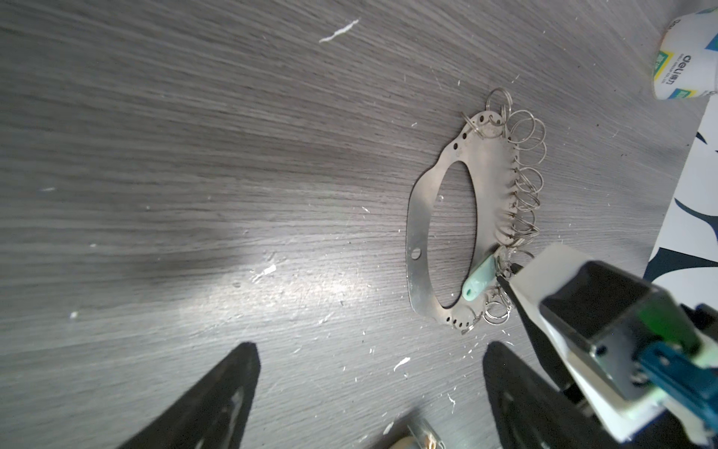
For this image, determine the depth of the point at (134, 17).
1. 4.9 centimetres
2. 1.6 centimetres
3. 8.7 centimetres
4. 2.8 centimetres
3. 8.7 centimetres
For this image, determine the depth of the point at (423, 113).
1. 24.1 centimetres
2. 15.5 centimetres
2. 15.5 centimetres
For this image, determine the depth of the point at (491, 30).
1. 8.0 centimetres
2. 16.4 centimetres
2. 16.4 centimetres
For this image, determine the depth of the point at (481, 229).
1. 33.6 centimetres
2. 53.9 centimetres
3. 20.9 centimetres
3. 20.9 centimetres
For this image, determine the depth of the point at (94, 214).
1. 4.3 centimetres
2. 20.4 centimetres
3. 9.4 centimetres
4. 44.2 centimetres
3. 9.4 centimetres
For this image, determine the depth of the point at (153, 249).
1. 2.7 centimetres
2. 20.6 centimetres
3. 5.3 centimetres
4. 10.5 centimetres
4. 10.5 centimetres
